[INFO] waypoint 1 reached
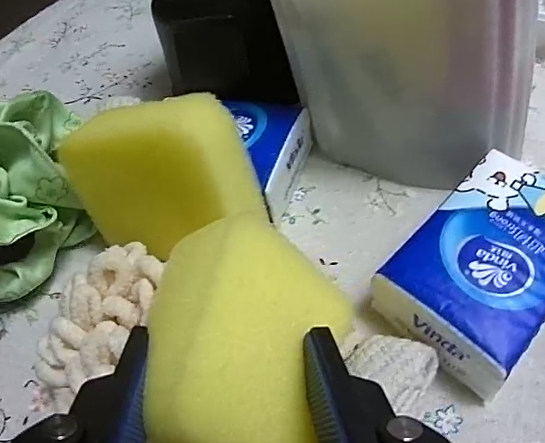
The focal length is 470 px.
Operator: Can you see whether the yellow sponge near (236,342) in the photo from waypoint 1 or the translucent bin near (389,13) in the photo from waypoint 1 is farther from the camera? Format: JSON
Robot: {"value": "translucent bin"}
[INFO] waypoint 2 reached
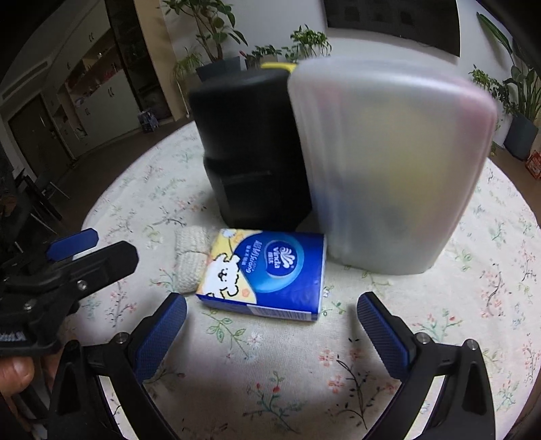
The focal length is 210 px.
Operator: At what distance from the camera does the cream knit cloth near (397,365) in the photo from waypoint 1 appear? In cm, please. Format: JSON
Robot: {"value_cm": 12.1}
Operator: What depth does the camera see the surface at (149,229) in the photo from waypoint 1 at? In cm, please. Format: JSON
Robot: {"value_cm": 16.0}
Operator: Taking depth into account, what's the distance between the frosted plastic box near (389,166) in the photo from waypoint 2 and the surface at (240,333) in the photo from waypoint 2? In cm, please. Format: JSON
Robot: {"value_cm": 12.4}
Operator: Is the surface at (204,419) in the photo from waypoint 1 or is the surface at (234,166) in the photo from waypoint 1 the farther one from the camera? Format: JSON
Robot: {"value": "surface at (234,166) in the photo from waypoint 1"}
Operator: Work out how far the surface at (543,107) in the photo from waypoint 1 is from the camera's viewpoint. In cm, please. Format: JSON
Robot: {"value_cm": 21.1}
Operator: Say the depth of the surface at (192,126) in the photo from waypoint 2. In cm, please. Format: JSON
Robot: {"value_cm": 36.6}
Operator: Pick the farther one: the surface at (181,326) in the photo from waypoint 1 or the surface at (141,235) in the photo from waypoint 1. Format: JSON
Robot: {"value": "surface at (141,235) in the photo from waypoint 1"}
